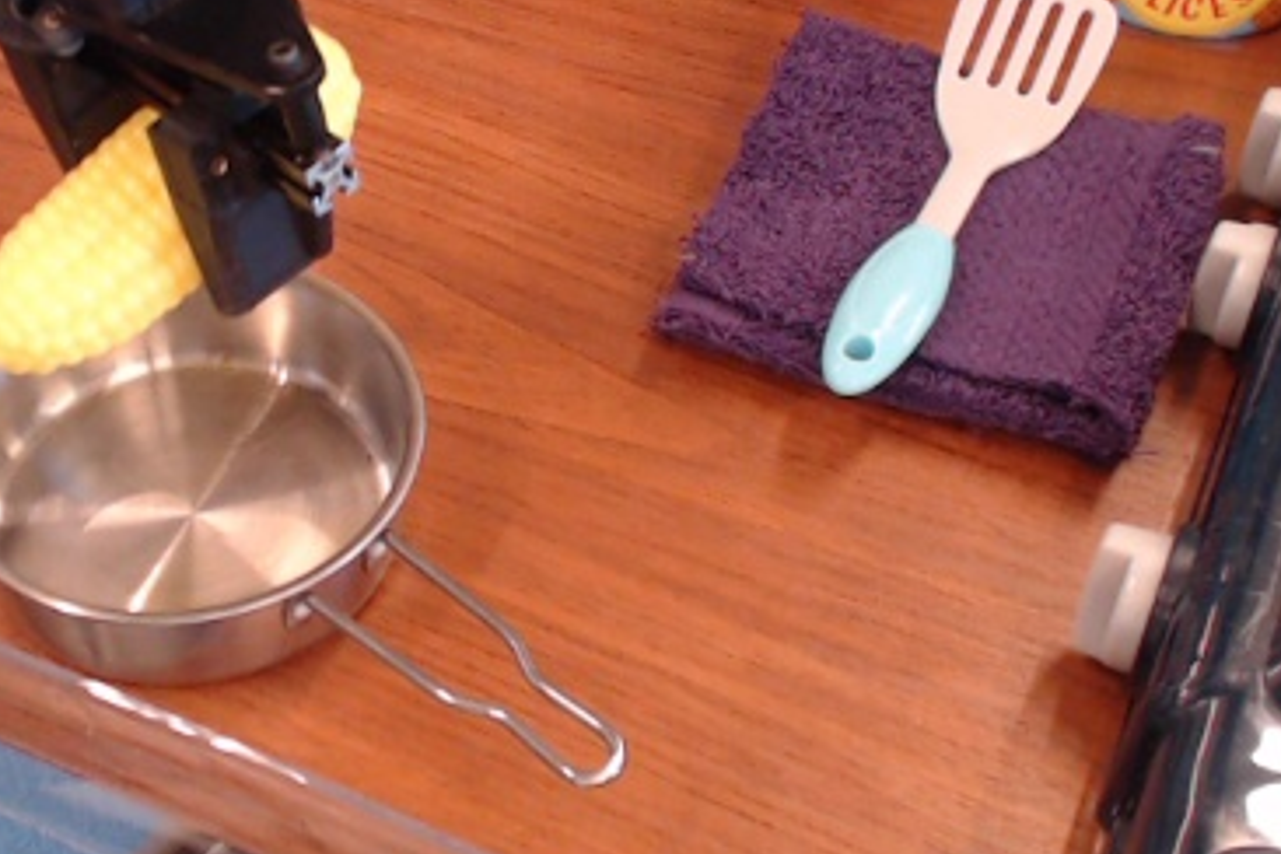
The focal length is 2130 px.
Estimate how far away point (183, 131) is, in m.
0.363
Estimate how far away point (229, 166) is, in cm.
36.7
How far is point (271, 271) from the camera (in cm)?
40.0
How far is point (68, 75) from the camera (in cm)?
40.3
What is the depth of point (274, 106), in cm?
36.7
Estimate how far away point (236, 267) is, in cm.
38.6
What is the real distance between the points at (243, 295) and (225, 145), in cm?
3.9
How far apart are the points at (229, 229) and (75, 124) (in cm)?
5.2
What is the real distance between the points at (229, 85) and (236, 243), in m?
0.032
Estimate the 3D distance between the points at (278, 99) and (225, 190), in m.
0.018
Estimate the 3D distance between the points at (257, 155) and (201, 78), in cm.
1.6
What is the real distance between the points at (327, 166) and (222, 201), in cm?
2.2
